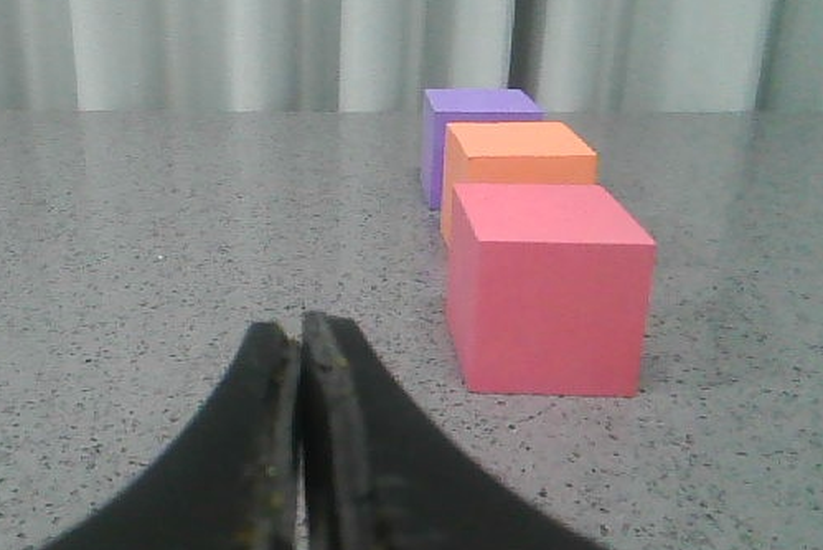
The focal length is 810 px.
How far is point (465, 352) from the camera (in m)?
0.298
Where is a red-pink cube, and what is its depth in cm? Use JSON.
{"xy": [551, 263], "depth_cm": 27.5}
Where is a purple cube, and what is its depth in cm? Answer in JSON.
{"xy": [446, 103], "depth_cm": 47.4}
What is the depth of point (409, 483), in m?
0.074
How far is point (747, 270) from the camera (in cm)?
39.2
